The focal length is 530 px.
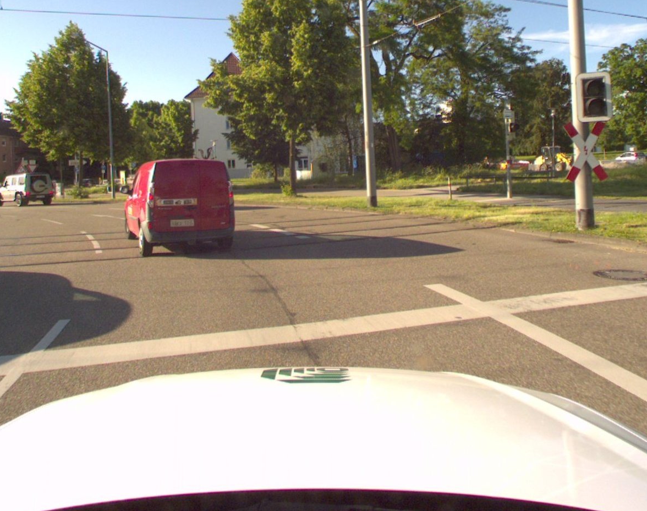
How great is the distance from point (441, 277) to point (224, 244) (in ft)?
15.4

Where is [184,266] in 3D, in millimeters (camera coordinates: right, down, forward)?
(-2222, 151, 8512)

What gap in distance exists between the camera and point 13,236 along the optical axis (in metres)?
13.4

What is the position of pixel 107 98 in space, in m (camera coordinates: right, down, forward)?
(-14.74, -10.49, 34.53)

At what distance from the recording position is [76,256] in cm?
978

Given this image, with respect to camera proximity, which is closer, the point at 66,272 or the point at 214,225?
the point at 66,272

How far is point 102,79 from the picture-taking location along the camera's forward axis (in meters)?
35.2

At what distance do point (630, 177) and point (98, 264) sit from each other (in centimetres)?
2470

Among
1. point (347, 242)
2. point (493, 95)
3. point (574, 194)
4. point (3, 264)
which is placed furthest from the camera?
point (493, 95)

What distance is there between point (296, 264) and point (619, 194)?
1668cm

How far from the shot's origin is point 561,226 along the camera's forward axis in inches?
460

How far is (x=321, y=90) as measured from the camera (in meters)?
22.9

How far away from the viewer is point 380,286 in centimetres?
680

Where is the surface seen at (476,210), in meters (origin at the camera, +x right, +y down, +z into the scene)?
(4.72, -1.44, 16.82)

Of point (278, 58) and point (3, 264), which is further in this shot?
point (278, 58)

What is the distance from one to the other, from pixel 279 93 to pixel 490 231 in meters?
12.8

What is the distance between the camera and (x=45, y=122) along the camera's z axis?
33.0 meters

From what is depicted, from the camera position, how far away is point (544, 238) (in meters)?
10.8

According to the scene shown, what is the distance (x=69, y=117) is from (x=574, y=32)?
3129cm

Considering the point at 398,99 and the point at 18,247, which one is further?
the point at 398,99

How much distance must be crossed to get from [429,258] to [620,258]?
9.12 ft

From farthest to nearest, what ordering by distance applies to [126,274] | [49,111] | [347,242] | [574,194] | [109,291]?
[49,111] > [574,194] > [347,242] > [126,274] > [109,291]

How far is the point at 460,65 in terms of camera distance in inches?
1285
